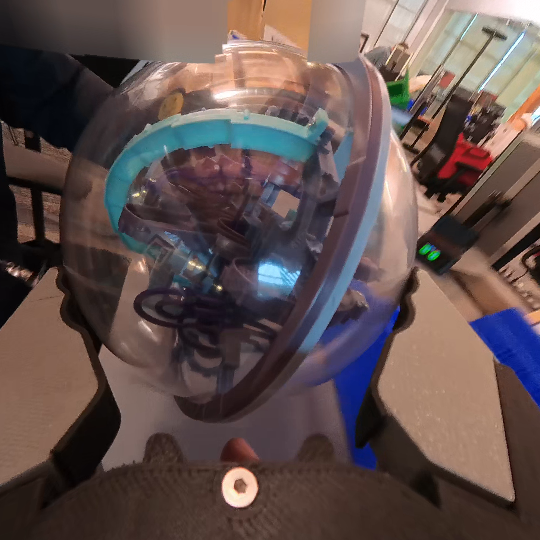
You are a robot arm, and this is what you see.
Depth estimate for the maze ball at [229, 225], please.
Around 9.4 centimeters.
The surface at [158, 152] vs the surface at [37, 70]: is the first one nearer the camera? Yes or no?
Yes.
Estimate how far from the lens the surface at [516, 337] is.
Around 36.3 centimeters.
